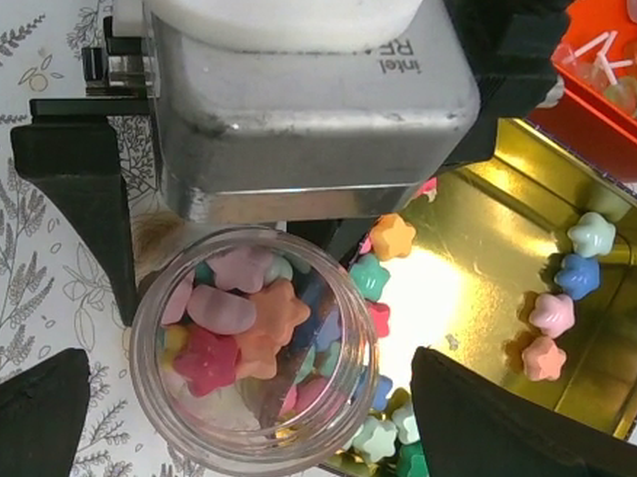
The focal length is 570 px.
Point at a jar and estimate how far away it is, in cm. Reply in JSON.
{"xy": [240, 431], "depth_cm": 17.1}
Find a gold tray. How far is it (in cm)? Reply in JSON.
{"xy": [492, 237], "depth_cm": 29.9}
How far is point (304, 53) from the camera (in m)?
0.070
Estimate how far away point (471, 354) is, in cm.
30.6
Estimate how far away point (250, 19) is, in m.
0.067
